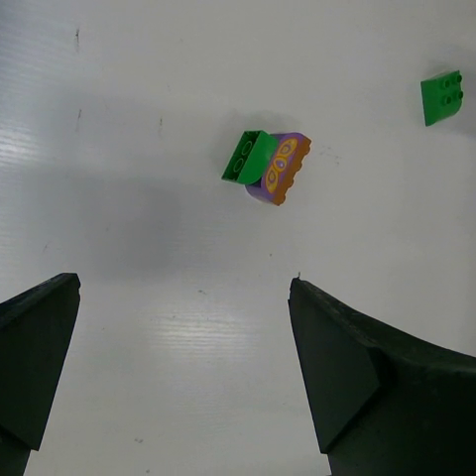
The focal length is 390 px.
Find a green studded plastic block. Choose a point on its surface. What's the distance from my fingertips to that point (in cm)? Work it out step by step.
Where the fingertips would meet: pixel (181, 285), depth ≈ 14.9 cm
Green studded plastic block: pixel (442, 93), depth ≈ 39.1 cm
Ahead = object depth − fingertip depth = 39.1 − 14.9 = 24.2 cm
Right of the fingertips ≈ 25.5 cm
Down from the fingertips ≈ -16.7 cm
Distance = √(ahead² + right² + down²) = √(24.2² + 25.5² + (-16.7)²) = 38.9 cm
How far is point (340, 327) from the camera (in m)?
0.095
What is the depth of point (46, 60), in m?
0.280
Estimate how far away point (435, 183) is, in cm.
43.9
